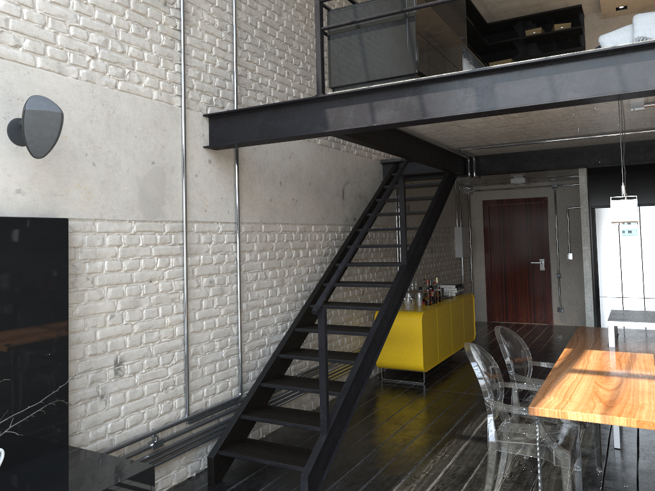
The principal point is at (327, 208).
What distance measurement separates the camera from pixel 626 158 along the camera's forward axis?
18.6ft

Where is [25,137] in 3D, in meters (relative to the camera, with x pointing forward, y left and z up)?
(2.66, 1.42, 0.33)

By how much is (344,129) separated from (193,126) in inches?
45.4

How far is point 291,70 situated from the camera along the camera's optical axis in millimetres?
5195

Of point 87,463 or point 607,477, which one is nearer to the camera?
point 87,463

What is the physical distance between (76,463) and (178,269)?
140cm

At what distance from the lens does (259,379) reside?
4202 millimetres

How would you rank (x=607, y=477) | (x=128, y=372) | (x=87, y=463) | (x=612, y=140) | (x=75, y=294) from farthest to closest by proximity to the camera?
(x=612, y=140)
(x=607, y=477)
(x=128, y=372)
(x=75, y=294)
(x=87, y=463)

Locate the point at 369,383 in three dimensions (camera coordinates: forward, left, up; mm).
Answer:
(6137, -454, -1900)

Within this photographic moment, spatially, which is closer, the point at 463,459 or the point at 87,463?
the point at 87,463

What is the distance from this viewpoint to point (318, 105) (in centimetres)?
369

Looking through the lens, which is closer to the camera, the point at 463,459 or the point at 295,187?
the point at 463,459

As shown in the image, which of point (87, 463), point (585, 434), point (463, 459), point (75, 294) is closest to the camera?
point (87, 463)

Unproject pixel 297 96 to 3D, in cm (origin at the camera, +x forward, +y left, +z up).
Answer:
(525, 28, 104)

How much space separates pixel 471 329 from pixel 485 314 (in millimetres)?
2729

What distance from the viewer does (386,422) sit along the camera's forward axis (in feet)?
15.8

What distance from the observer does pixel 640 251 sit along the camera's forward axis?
659 cm

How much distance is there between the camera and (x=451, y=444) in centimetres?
429

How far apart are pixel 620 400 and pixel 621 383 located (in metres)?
0.35

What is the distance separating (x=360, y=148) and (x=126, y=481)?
4549 mm

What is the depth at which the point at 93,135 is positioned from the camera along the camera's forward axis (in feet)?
10.6

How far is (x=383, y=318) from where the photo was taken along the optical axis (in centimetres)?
448

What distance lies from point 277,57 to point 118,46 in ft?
5.89
